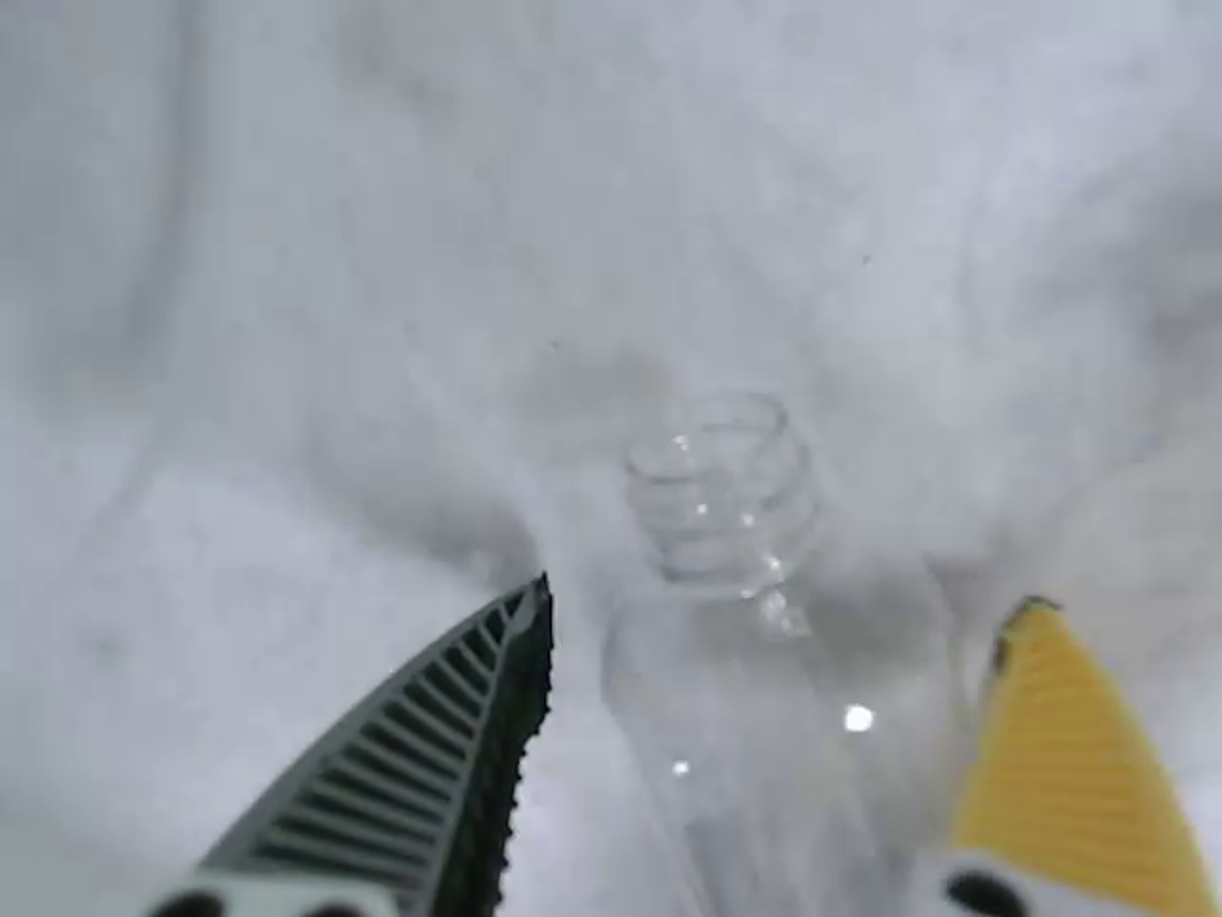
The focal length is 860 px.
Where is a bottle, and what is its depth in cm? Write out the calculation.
Pixel: (783, 679)
Opposite edges: (604, 655), (955, 655)
Size in pixels = 955 - 604 = 351 px
Physical size ≈ 5.1 cm
Distance = focal length * physical size / size in pixels = 860 * 5.1 / 351 = 12.5 cm
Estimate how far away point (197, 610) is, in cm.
13.0
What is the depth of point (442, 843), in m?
0.082
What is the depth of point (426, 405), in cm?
11.5
